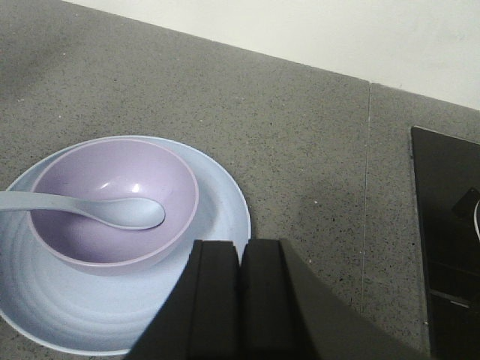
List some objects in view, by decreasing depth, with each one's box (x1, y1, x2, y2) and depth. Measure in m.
1. purple bowl: [29, 139, 199, 275]; 0.355 m
2. light blue spoon: [0, 191, 165, 230]; 0.350 m
3. black stove: [412, 127, 480, 360]; 0.319 m
4. light blue plate: [0, 136, 251, 356]; 0.289 m

